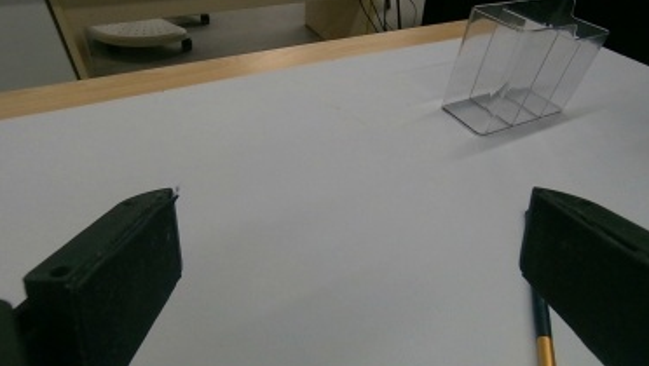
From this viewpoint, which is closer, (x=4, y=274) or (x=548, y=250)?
(x=548, y=250)

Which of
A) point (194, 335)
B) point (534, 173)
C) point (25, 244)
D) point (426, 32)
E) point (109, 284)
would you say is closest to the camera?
point (109, 284)

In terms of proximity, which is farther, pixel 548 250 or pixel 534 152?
pixel 534 152

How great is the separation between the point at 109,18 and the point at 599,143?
53.21 inches

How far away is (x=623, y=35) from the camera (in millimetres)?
1002

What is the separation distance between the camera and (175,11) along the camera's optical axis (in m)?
1.262

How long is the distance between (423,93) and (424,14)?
1302mm

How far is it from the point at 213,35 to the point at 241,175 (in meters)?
1.789

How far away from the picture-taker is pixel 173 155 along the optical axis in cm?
30.1

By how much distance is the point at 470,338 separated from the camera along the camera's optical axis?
8.27 inches

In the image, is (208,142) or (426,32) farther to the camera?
(426,32)

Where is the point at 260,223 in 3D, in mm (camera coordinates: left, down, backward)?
(44, 28, -257)

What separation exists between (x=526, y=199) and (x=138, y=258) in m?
0.298

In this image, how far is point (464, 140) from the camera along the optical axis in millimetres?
353

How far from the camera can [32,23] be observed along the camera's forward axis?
41.73 inches

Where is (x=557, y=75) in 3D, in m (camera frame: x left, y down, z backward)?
(-0.212, -0.098, -0.351)

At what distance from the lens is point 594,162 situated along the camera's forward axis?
34.4cm

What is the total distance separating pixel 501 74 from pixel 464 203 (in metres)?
0.118

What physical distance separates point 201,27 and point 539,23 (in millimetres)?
1870

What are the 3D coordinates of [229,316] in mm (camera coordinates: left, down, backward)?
(52, 73, -205)

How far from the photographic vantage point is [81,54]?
1.201 m

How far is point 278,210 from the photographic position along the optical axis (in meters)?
0.268

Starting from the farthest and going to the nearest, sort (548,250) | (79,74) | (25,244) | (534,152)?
(79,74) → (534,152) → (25,244) → (548,250)
